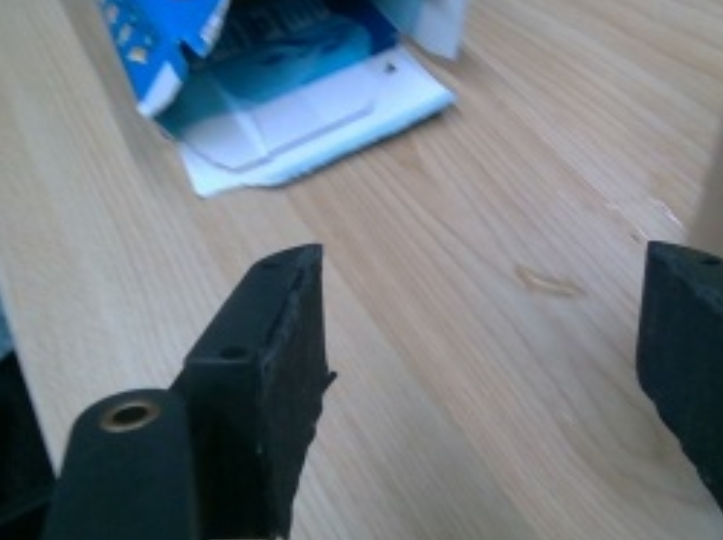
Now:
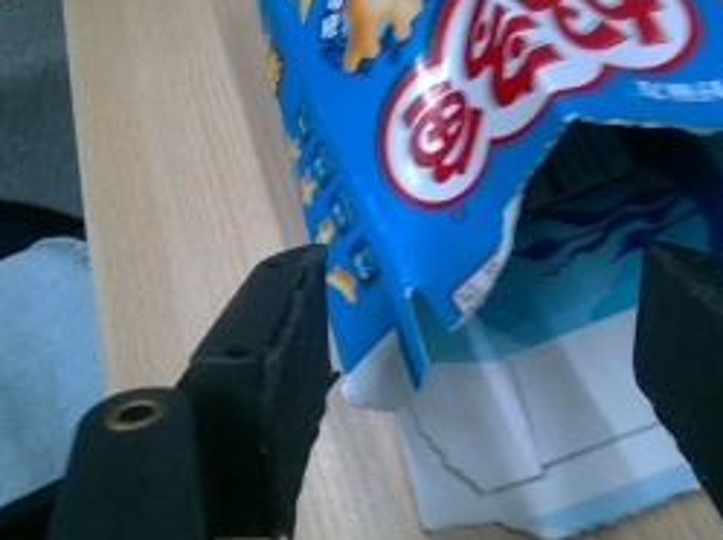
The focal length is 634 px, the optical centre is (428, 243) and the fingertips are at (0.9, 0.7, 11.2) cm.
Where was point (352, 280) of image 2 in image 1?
[142, 51]
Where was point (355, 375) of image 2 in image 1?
[146, 99]
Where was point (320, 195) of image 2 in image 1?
[121, 15]
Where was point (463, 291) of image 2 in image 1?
[204, 29]
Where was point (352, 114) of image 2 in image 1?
out of view
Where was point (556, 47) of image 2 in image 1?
out of view
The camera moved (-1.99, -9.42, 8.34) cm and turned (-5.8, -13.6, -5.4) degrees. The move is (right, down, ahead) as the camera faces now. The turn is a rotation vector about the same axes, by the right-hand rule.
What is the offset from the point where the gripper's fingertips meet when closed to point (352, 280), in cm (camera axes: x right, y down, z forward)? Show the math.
In image 1: (142, 51)
Lens distortion: small
Without the rotation = (142, 51) rotated by (5.8, 13.6, 5.4) degrees = (322, -24)
Shift in y = -24 − 280 = -304 px
Pixels from centre = -24 − 243 = -267 px
Depth = (focal length × move down − pixels from centre × move ahead) / shift = (634 × (-9.42) − (-267) × 8.34) / (-304) = (-5972.28 − (-2226.78)) / (-304) = -3745.5 / (-304) = 12.3 cm
Right of the camera = (x − centre x) × depth / focal length = (352 − 428) × 12.3 / 634 = -1.5 cm
Down from the camera = (y − centre y) × depth / focal length = (280 − 243) × 12.3 / 634 = 0.7 cm
Offset = (right, down, depth) − fingertips = (-1.5, 0.7, 12.3) − (0.9, 0.7, 11.2) = (-2.4, 0.0, 1.1) cm
Between the fingers? maybe
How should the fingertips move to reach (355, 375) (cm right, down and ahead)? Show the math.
In image 1: (146, 99)
Lens distortion: small
Without the rotation = (146, 99) rotated by (5.8, 13.6, 5.4) degrees = (323, 24)
Shift in y = 24 − 375 = -351 px
Pixels from centre = 24 − 243 = -219 px
Depth = (focal length × move down − pixels from centre × move ahead) / shift = (634 × (-9.42) − (-219) × 8.34) / (-351) = (-5972.28 − (-1826.46)) / (-351) = -4145.82 / (-351) = 11.8 cm
Right of the camera = (x − centre x) × depth / focal length = (355 − 428) × 11.8 / 634 = -1.4 cm
Down from the camera = (y − centre y) × depth / focal length = (375 − 243) × 11.8 / 634 = 2.5 cm
Offset = (right, down, depth) − fingertips = (-1.4, 2.5, 11.8) − (0.9, 0.7, 11.2) = (-2.3, 1.8, 0.6) cm
Between the fingers? no
